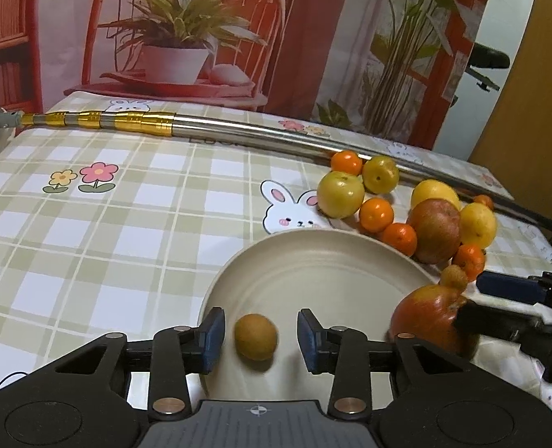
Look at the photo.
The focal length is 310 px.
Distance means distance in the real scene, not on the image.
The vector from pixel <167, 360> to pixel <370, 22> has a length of 696 millimeters.
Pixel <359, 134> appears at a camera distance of 497 millimeters.
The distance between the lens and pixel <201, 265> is 212 millimeters.
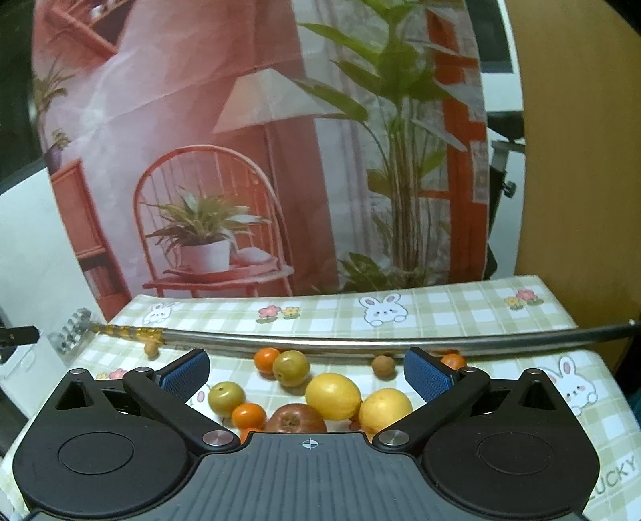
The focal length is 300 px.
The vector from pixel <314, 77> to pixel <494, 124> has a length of 571 millimeters.
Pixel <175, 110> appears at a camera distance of 570 millimeters.
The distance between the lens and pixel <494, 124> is 686 millimeters.
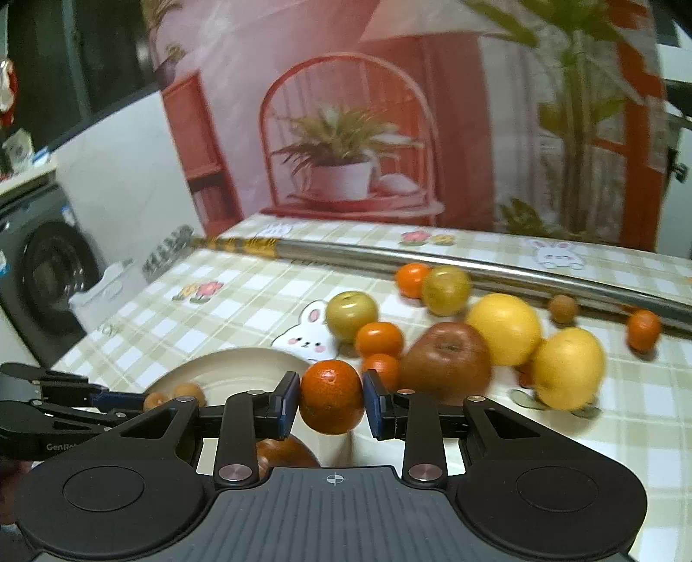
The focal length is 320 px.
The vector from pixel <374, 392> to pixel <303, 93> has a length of 695 millimeters.
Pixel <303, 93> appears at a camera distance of 598 millimeters.
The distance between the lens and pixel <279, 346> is 315 millimeters.
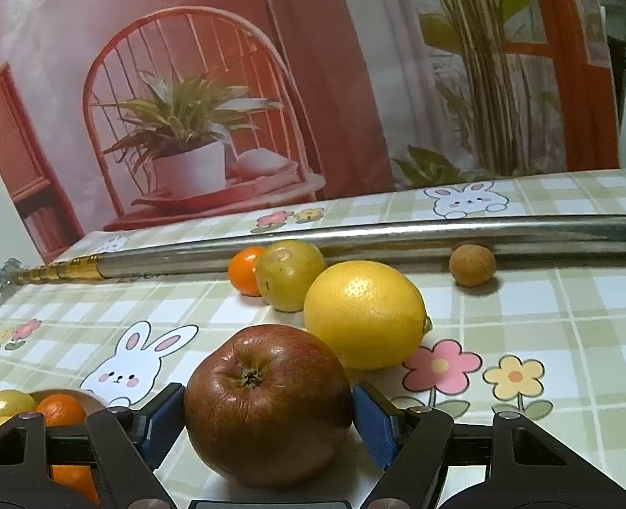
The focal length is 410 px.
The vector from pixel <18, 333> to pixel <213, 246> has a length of 262 millimeters.
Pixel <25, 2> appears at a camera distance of 541 millimeters.
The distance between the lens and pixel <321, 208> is 440 millimeters.
